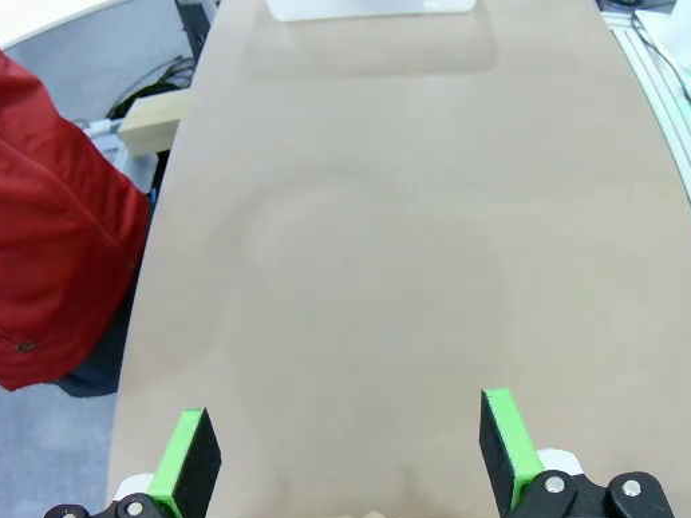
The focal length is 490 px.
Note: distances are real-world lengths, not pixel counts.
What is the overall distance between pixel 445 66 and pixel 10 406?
5.818 ft

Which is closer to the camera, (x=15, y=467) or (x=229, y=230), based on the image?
(x=229, y=230)

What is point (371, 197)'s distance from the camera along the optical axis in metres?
0.49

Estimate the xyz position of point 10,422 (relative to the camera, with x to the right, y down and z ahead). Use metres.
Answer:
(-1.214, 0.580, 1.392)

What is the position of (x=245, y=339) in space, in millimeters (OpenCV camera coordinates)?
(-92, 74, 437)

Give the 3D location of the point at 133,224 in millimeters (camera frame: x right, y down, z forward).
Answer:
(-319, -54, 685)

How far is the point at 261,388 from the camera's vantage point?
0.41 m

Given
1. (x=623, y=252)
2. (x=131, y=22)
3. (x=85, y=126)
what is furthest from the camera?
(x=131, y=22)

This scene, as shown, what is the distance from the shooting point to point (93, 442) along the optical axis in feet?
4.38

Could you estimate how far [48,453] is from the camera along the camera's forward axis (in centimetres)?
132.7

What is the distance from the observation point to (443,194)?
0.48 m

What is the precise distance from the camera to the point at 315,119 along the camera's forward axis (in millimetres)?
553

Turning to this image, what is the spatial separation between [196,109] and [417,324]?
1.306 feet

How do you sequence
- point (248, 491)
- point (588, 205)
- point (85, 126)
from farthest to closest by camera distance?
point (85, 126), point (588, 205), point (248, 491)

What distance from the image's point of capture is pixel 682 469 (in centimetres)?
32.5

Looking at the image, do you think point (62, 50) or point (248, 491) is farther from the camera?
point (62, 50)

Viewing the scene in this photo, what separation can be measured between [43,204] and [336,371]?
1.276 feet

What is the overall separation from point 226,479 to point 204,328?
0.14 metres

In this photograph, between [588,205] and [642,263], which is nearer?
[642,263]

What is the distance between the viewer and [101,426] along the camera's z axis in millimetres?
1360

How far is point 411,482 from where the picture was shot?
1.183ft

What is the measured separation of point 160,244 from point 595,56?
0.60 metres

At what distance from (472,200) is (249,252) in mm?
229
